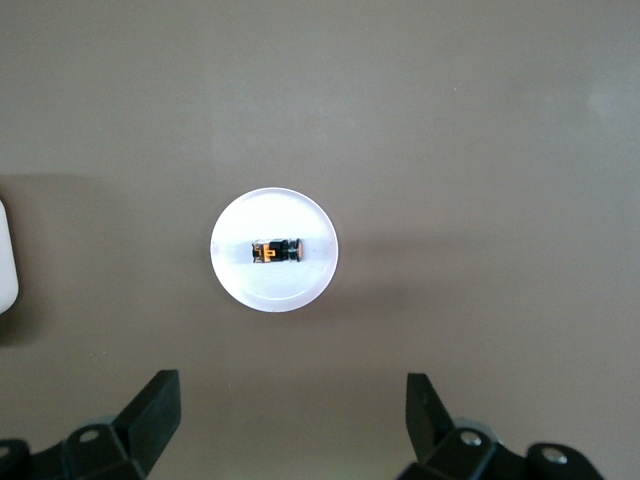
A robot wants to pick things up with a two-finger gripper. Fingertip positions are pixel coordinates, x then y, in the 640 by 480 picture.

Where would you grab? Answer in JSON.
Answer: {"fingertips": [[276, 231], [279, 263]]}

